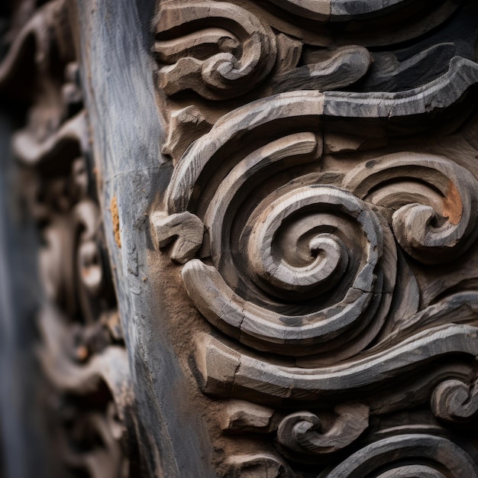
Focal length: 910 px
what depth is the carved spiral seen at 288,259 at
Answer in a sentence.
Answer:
In camera coordinates, the carved spiral seen at 288,259 has a depth of 28.7 inches.
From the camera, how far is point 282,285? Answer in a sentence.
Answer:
The camera is separated from point 282,285 by 28.3 inches.
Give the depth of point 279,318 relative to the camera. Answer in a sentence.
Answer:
From the viewpoint of this photo, point 279,318 is 28.4 inches away.
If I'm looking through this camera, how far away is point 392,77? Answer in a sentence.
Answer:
Point 392,77 sits 30.0 inches from the camera.
